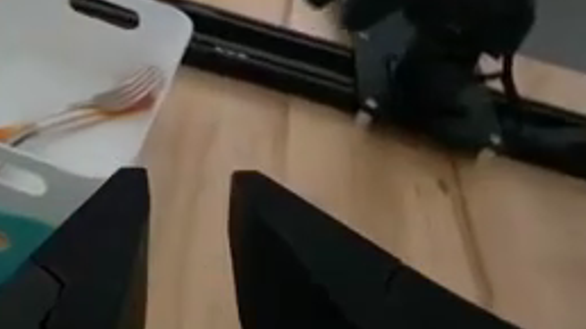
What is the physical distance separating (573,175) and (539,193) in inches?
2.05

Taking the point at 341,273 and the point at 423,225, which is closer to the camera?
the point at 341,273

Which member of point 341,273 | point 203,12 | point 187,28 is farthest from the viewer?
point 203,12

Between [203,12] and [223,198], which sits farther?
[203,12]

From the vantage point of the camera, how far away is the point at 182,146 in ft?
1.790

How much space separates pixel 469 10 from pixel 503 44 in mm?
48

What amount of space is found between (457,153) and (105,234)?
59.8cm

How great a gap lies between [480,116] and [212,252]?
28.9 cm

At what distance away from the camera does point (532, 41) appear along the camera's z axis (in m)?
2.698

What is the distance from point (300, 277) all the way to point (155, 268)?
15.49 inches

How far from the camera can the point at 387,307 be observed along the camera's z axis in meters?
0.070

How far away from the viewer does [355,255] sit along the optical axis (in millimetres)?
81

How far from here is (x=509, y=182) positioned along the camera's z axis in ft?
2.145

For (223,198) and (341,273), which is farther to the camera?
(223,198)

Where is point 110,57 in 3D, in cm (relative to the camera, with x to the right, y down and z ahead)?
(-13.9, -8.1, 54.4)

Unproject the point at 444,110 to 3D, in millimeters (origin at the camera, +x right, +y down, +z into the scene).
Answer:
(121, -47, 650)

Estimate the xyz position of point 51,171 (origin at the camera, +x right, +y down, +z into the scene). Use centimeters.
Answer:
(-12.9, 0.5, 38.1)

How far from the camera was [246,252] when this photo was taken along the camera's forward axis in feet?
0.319

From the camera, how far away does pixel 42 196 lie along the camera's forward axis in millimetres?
392

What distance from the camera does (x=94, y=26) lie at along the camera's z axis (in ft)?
1.764

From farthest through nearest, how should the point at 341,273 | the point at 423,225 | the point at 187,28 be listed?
the point at 423,225 → the point at 187,28 → the point at 341,273

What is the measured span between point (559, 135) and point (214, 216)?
1.091 feet

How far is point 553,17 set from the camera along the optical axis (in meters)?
2.894
